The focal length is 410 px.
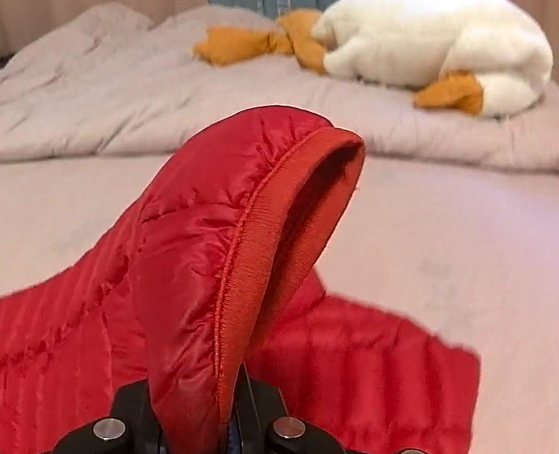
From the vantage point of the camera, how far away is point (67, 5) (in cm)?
115.1

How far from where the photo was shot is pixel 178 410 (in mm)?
77

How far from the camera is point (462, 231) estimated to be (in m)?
0.517

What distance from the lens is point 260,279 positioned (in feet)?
0.306

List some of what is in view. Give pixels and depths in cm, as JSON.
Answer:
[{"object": "grey duvet", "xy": [131, 102], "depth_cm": 69.8}, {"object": "white plush goose", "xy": [431, 49], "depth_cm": 64.5}, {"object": "bed", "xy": [531, 322], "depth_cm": 39.8}, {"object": "sleeve", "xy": [231, 242], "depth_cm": 9.1}]

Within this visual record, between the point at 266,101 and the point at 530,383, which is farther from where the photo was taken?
the point at 266,101

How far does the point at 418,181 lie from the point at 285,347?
14.86 inches

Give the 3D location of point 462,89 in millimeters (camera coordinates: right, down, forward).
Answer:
(330, -239, 646)

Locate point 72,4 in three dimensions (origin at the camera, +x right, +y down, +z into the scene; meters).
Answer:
(-0.680, -0.801, 1.155)

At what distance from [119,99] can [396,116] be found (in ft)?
1.655

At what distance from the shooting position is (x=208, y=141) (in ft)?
0.363

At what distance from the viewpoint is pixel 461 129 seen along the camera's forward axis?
2.086ft

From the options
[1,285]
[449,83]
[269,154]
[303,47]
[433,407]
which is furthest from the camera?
[303,47]

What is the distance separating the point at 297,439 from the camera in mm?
74

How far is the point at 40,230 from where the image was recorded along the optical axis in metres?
0.523

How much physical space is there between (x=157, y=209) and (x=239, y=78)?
2.377ft

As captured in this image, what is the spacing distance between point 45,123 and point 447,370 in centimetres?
76.4

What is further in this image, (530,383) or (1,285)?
(1,285)
